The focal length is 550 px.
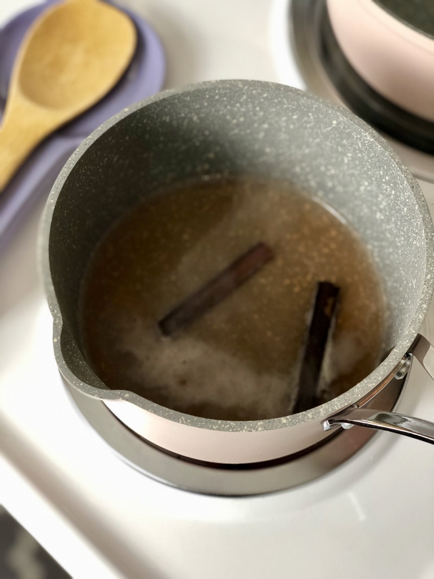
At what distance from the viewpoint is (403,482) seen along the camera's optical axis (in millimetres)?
390

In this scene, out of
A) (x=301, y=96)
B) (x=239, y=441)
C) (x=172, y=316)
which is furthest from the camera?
(x=172, y=316)

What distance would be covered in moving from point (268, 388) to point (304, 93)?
0.21 metres

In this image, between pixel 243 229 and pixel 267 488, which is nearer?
pixel 267 488

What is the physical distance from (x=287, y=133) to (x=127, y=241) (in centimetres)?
16

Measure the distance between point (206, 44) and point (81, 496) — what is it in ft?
1.32

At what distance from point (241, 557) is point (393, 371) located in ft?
0.59

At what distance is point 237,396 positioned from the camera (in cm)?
42

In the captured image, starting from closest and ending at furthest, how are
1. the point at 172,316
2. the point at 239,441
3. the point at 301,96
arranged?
the point at 239,441
the point at 301,96
the point at 172,316

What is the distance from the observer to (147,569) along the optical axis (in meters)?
0.37

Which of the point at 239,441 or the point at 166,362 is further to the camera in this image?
the point at 166,362

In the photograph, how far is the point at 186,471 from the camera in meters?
0.39

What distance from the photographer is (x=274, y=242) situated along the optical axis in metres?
0.48

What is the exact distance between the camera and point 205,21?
0.52 metres

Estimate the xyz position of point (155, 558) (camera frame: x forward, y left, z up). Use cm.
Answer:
(37, 4, -18)

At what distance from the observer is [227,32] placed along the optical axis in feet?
1.69

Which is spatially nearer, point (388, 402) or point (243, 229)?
point (388, 402)

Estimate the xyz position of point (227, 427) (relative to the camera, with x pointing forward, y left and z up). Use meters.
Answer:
(0.27, -0.01, -0.07)

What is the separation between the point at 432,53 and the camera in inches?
15.1

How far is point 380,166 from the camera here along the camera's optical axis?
384 mm

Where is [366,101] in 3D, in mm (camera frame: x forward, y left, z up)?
(495, -135, 169)

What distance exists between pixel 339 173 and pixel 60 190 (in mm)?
234

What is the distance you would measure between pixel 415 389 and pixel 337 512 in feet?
0.35
